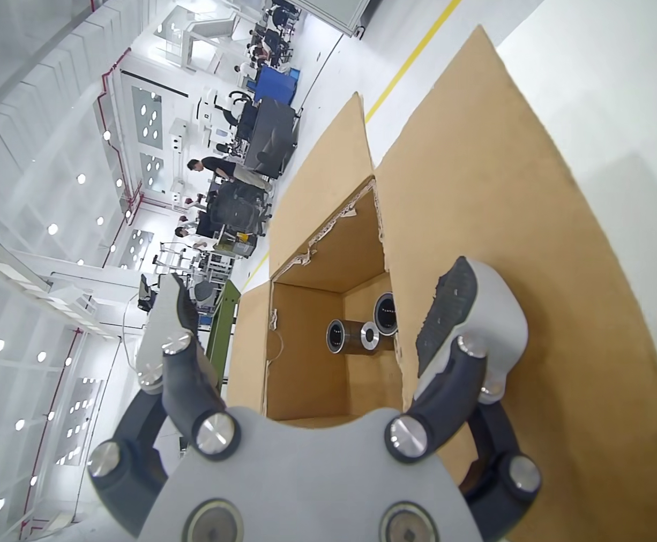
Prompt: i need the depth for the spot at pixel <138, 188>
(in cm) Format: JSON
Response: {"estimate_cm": 623.8}

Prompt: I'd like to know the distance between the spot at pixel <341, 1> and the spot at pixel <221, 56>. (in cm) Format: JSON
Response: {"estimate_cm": 412.7}

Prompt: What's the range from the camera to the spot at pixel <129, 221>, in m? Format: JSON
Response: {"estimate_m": 6.203}

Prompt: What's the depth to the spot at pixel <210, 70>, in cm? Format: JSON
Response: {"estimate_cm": 500.9}

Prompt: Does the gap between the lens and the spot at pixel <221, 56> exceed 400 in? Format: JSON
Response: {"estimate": false}

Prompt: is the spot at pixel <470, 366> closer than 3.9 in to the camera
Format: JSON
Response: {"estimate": true}

